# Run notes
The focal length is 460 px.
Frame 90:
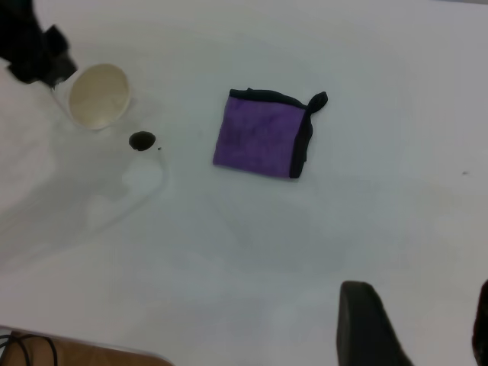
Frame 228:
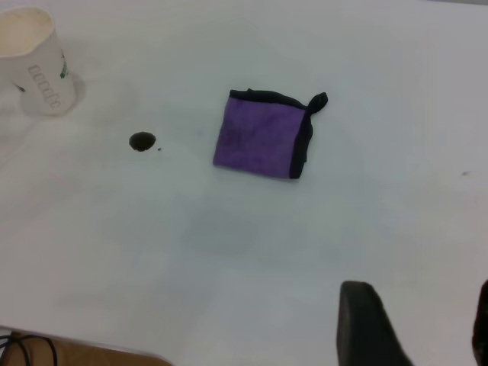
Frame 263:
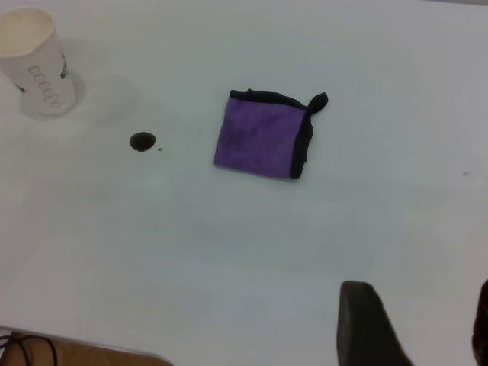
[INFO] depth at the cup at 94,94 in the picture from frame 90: 61.2 centimeters
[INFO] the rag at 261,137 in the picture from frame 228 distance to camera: 58.2 centimeters
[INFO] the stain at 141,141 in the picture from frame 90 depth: 59.8 centimeters
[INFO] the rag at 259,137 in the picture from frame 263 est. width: 11.6 centimeters
